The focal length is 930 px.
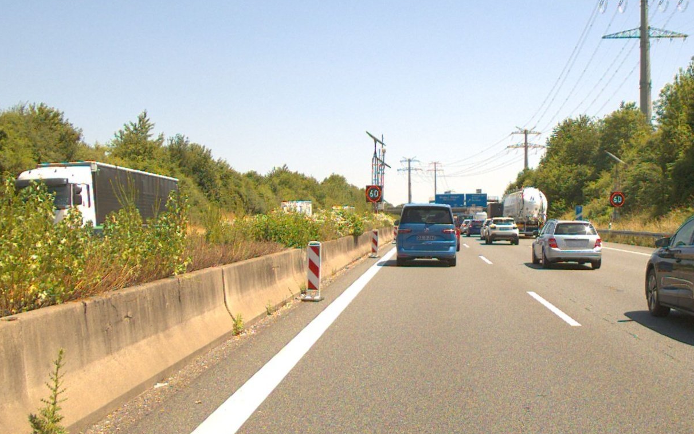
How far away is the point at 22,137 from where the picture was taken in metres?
68.3

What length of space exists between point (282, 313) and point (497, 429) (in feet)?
26.5

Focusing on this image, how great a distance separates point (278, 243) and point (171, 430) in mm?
11803

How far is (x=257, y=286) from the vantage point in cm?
1418

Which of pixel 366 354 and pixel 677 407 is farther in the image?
pixel 366 354

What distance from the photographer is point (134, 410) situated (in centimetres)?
745

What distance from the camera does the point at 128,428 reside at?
22.2ft

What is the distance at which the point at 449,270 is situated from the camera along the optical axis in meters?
26.3

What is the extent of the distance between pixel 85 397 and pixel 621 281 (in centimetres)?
1718

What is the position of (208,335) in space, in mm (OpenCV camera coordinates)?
(-1549, 1264, 10580)

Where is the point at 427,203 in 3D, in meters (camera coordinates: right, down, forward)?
(2.51, -0.40, 28.51)

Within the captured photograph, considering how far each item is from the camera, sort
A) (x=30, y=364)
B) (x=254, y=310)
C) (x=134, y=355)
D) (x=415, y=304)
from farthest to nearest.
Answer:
(x=415, y=304)
(x=254, y=310)
(x=134, y=355)
(x=30, y=364)

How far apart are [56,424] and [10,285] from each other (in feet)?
3.18

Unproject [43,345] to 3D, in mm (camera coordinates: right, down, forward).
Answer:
(-2026, 823, 6411)

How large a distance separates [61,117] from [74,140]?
1.93 m

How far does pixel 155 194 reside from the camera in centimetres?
1184

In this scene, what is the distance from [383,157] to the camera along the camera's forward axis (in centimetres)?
7010

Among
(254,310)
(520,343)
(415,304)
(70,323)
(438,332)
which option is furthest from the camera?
(415,304)

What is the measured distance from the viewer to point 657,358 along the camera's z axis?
9.90m

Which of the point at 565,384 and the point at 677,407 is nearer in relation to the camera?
the point at 677,407

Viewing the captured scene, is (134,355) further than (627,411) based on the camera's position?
Yes

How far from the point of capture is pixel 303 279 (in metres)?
18.8

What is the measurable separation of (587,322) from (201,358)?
6.02 meters
